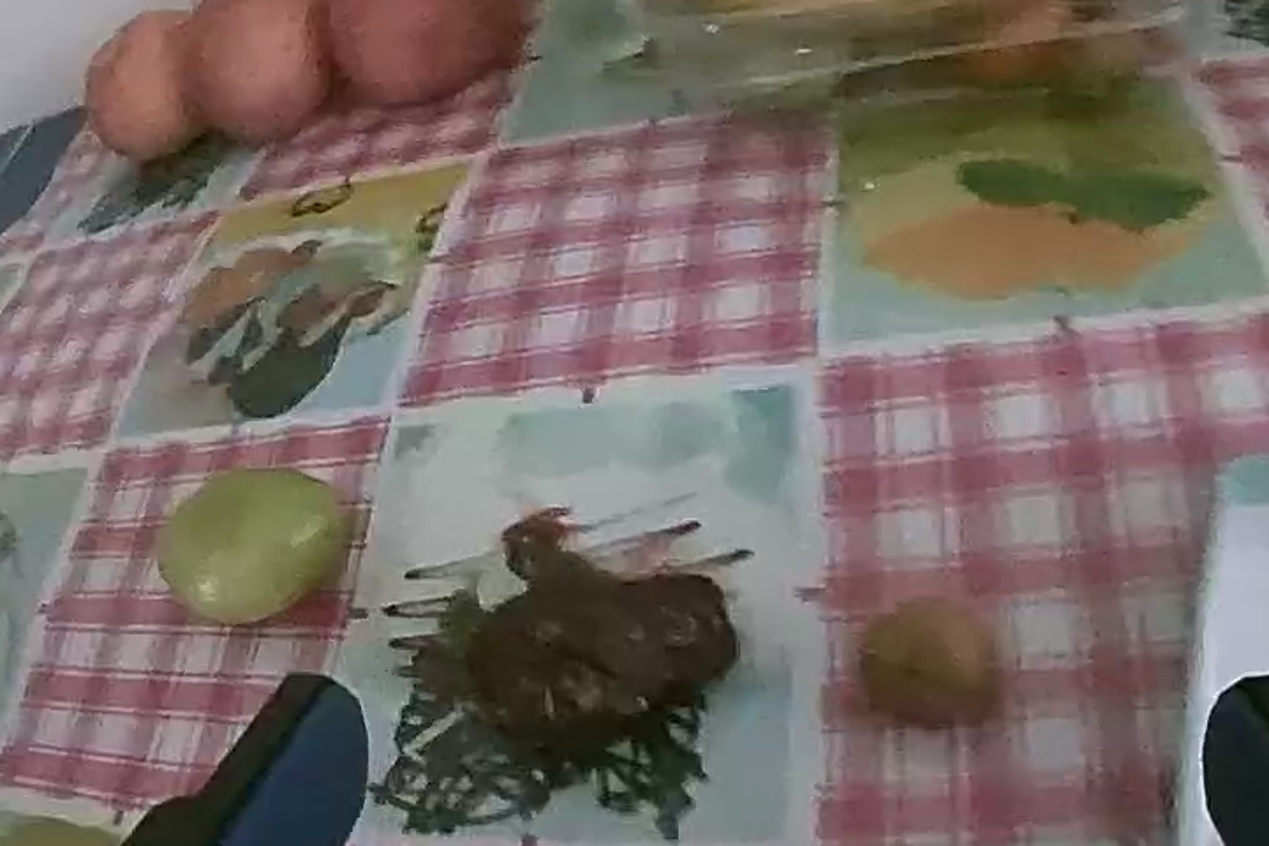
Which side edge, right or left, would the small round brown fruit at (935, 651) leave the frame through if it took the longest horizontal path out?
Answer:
left
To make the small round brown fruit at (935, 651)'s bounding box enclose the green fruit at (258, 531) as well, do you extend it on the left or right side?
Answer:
left
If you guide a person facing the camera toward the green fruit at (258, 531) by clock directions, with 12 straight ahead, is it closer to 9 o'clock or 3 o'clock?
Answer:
3 o'clock
